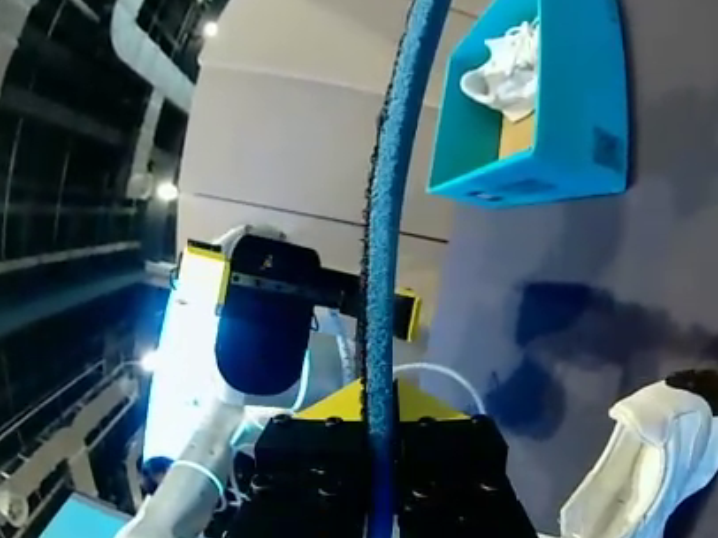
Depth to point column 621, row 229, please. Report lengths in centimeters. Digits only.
34.5
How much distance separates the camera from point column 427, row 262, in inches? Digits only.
79.9
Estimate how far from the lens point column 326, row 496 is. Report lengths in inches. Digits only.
2.7
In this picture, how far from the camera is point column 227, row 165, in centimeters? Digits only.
177.7
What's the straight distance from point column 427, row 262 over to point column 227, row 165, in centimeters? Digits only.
119.0
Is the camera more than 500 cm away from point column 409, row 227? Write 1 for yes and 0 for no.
0
